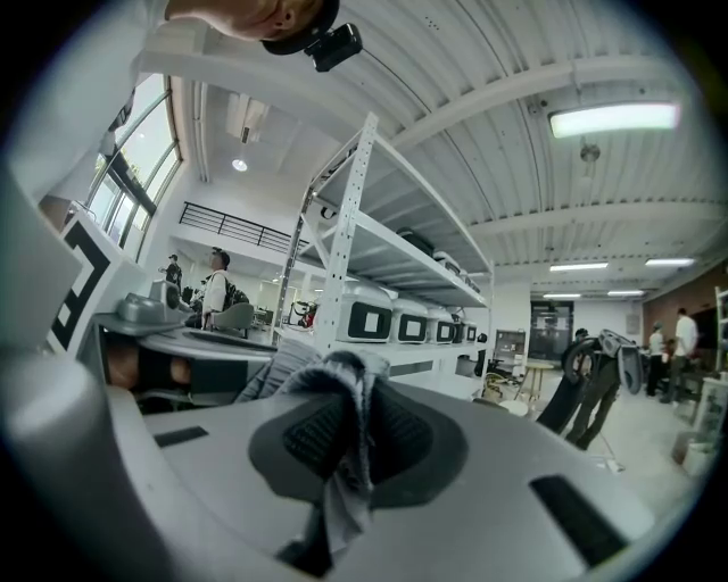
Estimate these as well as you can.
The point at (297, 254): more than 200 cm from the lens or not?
no
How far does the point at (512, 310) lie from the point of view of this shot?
~402 cm
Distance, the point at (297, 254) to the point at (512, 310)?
~560 cm
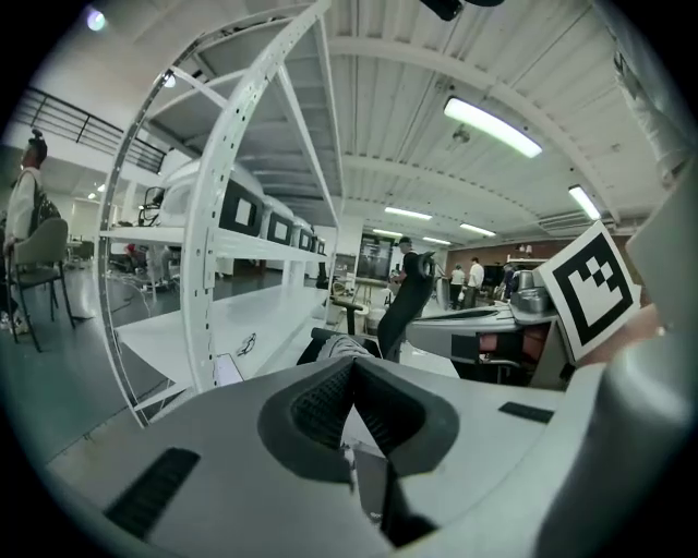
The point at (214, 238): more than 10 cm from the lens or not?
yes
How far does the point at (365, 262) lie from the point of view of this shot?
~511 cm
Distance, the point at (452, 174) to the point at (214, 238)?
~354 cm
